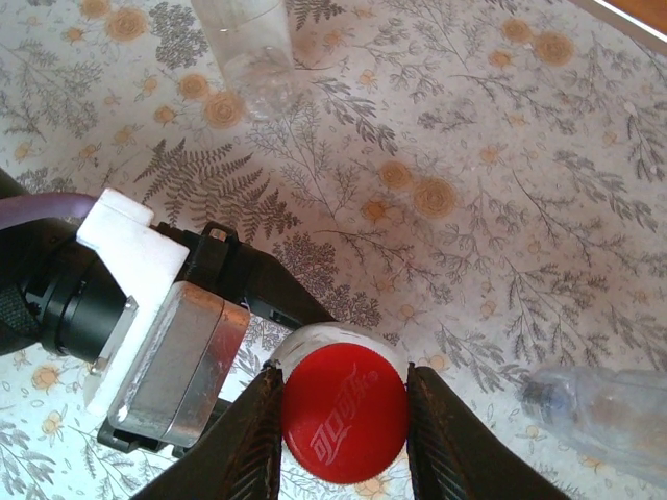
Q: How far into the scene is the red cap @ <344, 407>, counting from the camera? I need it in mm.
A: 90 mm
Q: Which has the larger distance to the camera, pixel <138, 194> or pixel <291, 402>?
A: pixel <138, 194>
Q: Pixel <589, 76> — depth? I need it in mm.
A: 392 mm
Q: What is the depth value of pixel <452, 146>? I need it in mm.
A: 375 mm
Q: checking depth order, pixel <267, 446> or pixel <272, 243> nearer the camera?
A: pixel <267, 446>
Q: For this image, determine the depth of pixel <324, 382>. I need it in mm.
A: 92 mm
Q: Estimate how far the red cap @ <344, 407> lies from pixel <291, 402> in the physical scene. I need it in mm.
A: 12 mm
